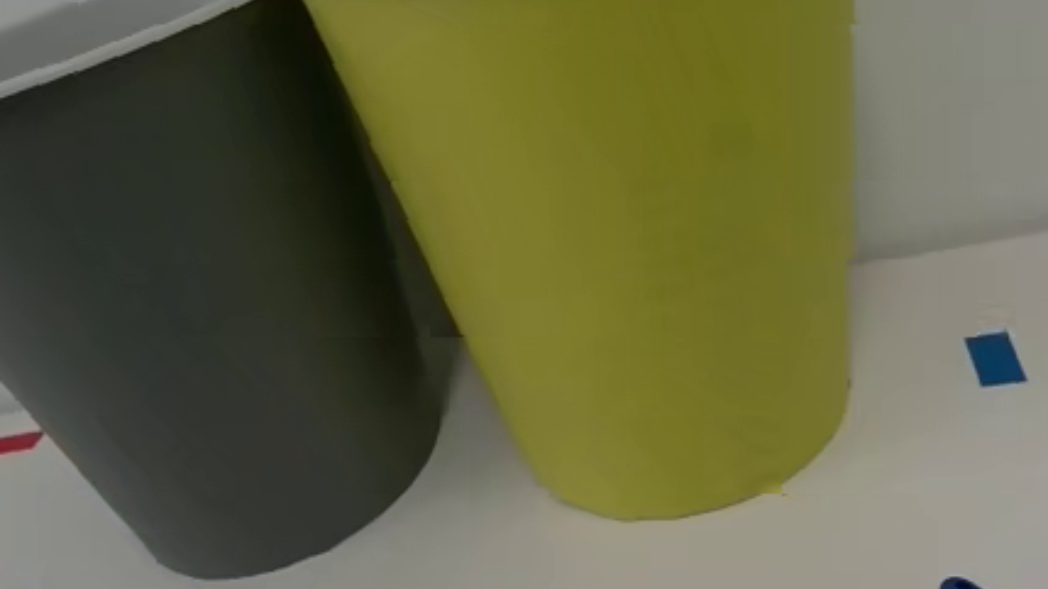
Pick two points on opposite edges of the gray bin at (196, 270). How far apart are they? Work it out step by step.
Physical span ≈ 27.9 cm
Opposite edges: (97, 1), (276, 564)
Span in the image = √((276 − 97)² + (564 − 1)²) = 591 px
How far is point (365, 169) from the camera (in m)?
0.42
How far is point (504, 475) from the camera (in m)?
0.44
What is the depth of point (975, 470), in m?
0.37
